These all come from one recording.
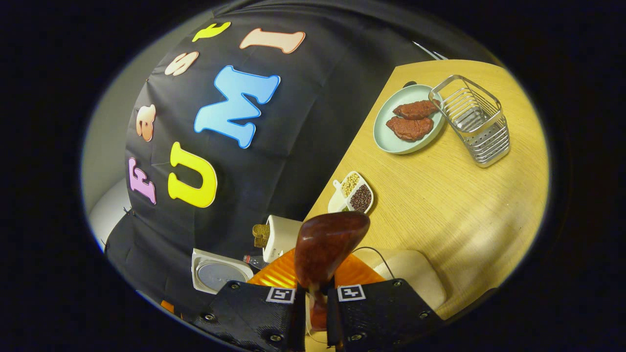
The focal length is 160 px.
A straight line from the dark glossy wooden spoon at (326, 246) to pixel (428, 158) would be 27 cm long.
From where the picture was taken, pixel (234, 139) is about 56 cm away.
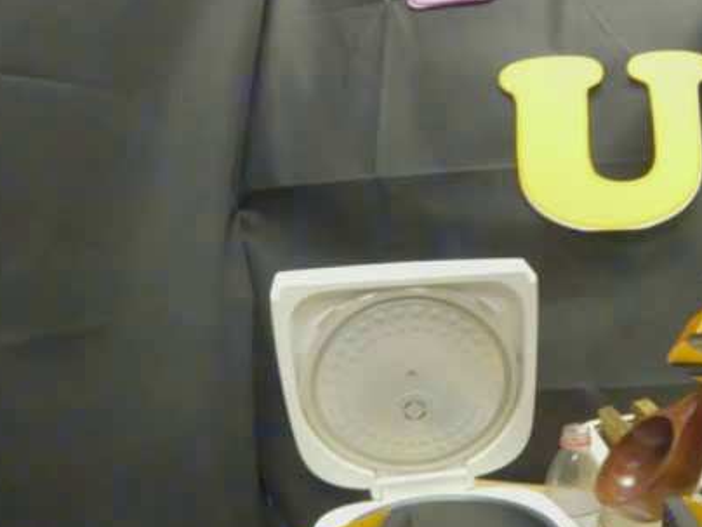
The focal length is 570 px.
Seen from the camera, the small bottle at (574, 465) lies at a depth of 55 cm.
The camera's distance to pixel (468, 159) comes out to 95 cm.
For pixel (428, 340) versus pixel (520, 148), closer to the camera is pixel (428, 340).
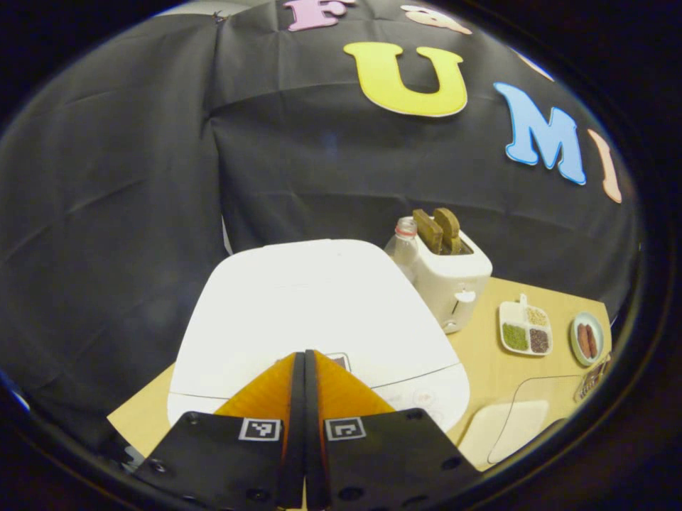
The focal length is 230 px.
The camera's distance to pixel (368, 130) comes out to 56 cm.
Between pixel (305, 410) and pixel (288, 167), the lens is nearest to pixel (305, 410).
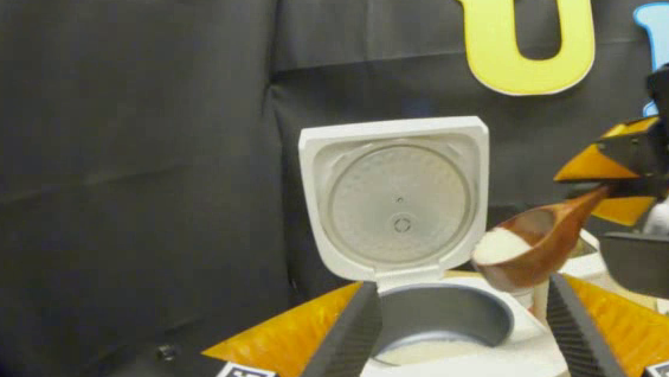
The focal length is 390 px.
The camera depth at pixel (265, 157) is 105 cm.
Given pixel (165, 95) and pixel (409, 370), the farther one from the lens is pixel (165, 95).
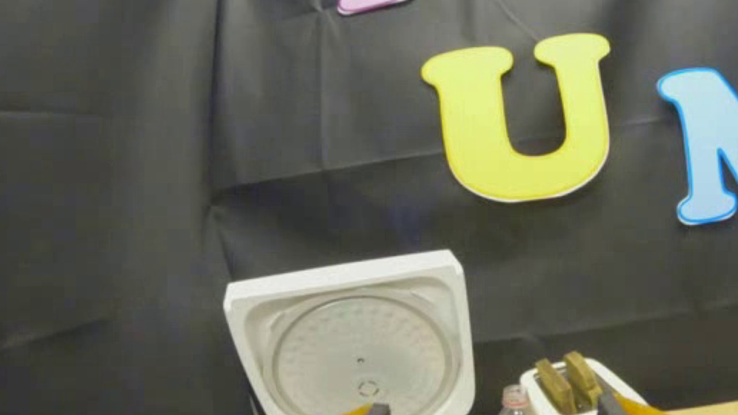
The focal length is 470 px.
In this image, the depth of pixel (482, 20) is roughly 85 cm.
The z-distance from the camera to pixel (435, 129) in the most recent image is 88 cm.
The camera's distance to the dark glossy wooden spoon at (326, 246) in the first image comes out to 7 cm.
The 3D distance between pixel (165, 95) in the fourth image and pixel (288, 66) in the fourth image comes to 40 cm.
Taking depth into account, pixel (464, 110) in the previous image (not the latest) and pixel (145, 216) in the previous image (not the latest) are 80 cm apart.
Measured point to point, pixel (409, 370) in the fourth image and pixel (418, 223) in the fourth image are 26 cm apart.
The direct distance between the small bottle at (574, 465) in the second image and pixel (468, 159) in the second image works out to 62 cm.
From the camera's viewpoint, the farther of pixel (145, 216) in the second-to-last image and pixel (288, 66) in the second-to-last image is pixel (288, 66) in the second-to-last image.
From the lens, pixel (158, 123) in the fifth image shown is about 92 cm away.
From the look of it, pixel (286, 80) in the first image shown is 49 cm from the camera.
